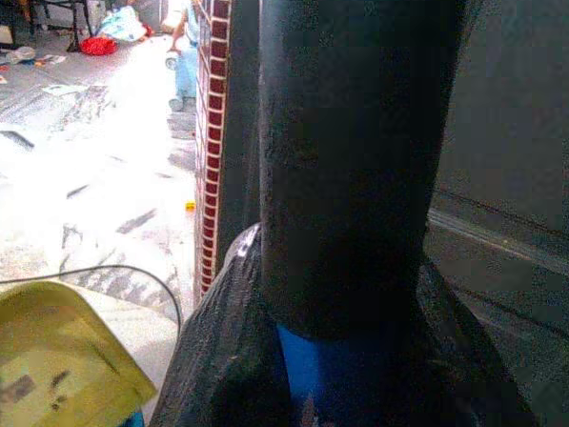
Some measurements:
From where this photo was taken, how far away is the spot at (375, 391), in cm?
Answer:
Its depth is about 6.5 cm.
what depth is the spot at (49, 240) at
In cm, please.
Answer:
Approximately 114.3 cm.
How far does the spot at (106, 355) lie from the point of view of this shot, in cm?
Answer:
It's 59.2 cm away.
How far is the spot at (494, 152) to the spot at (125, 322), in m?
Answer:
About 0.895 m, straight-line.
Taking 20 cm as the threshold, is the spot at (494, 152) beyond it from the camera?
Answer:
Yes
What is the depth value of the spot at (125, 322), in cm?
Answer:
It's about 95.6 cm away.
